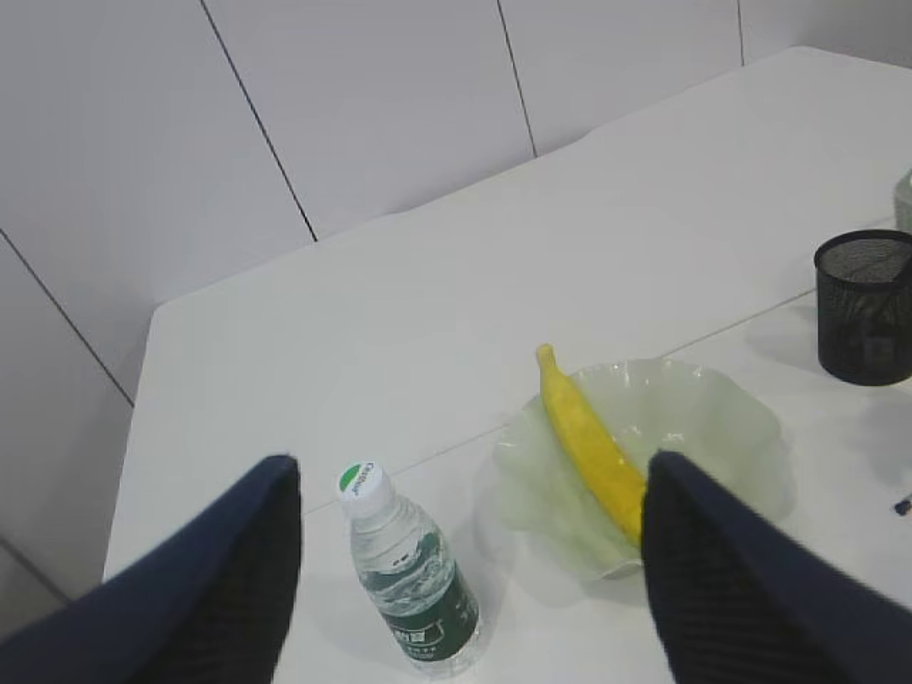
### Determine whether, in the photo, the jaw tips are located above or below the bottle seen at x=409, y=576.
above

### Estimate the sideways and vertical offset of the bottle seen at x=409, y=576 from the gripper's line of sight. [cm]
3.3 cm left / 22.6 cm down

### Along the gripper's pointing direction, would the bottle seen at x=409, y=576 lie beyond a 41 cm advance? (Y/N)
N

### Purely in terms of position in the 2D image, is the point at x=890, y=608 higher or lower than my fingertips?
lower

